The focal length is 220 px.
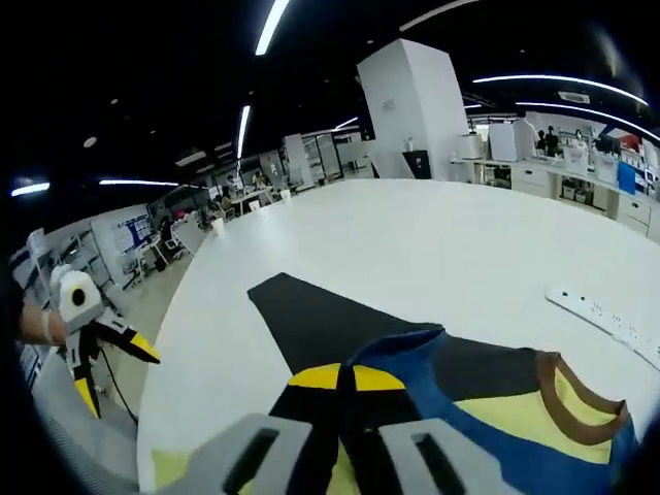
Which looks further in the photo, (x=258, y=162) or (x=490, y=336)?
(x=258, y=162)

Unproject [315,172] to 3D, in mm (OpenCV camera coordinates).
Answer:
(-719, -2409, 5449)

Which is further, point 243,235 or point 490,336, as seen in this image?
point 243,235

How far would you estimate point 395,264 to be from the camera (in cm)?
36.7

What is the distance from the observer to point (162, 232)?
3758 millimetres

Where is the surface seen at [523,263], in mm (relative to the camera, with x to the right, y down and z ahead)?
(304, 2, 270)

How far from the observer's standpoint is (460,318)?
224 millimetres

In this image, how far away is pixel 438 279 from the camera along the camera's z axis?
0.300 m

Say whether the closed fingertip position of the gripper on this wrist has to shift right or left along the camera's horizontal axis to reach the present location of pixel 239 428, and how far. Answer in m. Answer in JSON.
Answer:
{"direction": "left", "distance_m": 0.042}

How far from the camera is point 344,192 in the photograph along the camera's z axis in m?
1.160

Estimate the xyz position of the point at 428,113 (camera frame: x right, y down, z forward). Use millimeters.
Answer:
(1007, -1731, 1948)

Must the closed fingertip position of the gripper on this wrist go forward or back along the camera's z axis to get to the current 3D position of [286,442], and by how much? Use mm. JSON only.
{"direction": "back", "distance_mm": 85}

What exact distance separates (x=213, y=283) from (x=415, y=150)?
261.4 centimetres

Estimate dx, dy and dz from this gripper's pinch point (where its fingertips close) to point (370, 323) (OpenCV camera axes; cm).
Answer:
(2.4, 1.9, 13.0)

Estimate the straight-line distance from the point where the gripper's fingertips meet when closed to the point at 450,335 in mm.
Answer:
134

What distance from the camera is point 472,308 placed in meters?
0.230

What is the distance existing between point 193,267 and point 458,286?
0.778 metres

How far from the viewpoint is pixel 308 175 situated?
17.750 ft

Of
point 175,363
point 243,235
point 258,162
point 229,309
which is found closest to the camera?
point 175,363

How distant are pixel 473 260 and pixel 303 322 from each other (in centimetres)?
29.0

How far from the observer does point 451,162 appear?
2.195m

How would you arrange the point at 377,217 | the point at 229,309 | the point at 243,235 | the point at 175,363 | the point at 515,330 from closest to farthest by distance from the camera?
the point at 515,330
the point at 175,363
the point at 229,309
the point at 377,217
the point at 243,235

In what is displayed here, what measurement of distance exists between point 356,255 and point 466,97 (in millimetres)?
5822

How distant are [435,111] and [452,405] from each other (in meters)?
2.859

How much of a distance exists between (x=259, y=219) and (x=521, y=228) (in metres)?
1.106

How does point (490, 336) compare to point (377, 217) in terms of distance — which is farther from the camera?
point (377, 217)

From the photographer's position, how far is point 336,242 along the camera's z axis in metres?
0.516
